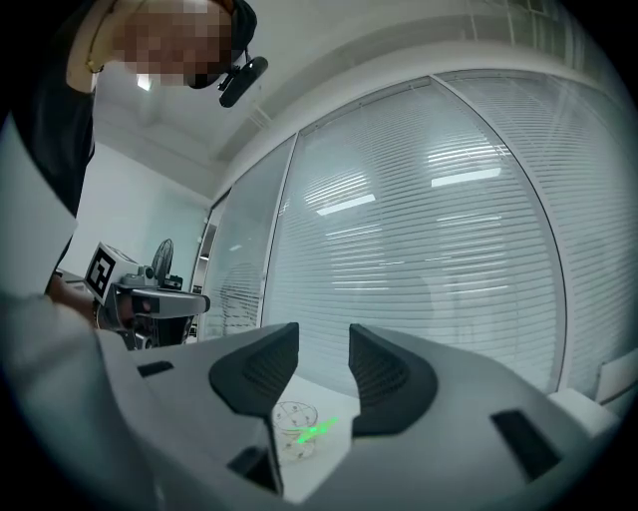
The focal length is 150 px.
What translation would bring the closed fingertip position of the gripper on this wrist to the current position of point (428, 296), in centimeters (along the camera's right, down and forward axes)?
(29.0, 6.4, 23.8)

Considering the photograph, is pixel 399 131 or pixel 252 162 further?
pixel 252 162

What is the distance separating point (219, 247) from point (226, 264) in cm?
30.4

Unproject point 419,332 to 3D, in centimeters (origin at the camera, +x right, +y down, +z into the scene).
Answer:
(25.8, 21.1, 33.1)

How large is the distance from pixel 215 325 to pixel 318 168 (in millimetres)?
1252

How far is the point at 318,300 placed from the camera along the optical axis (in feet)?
1.738

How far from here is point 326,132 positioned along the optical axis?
2.655 feet

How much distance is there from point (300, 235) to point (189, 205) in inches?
87.91

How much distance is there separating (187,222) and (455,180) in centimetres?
272.1

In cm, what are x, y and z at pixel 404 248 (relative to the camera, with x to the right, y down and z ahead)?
(24.5, -1.4, 41.5)

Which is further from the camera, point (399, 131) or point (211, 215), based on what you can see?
point (211, 215)

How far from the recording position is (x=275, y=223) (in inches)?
30.88

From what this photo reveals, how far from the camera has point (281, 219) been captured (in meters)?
0.775

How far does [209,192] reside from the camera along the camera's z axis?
201.7 cm

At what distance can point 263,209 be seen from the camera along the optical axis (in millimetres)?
904

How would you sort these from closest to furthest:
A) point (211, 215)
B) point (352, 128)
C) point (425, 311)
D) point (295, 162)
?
1. point (425, 311)
2. point (352, 128)
3. point (295, 162)
4. point (211, 215)

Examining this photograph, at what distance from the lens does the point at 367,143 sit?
60.0cm

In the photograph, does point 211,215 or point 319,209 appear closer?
point 319,209

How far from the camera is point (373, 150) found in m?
0.570

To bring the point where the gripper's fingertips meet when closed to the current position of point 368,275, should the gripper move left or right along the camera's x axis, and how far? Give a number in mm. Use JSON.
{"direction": "right", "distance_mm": 152}

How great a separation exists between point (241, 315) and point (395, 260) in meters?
0.802

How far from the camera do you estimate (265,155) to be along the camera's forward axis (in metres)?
1.182

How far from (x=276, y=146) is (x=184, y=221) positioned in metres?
1.742

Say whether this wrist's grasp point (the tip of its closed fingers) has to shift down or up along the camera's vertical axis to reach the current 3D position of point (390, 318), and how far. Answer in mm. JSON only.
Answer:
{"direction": "down", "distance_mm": 133}

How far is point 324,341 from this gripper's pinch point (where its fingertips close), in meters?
0.443

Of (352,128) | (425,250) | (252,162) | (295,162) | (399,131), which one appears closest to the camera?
(425,250)

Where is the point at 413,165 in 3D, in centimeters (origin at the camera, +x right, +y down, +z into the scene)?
(33.1, -31.7, 45.2)
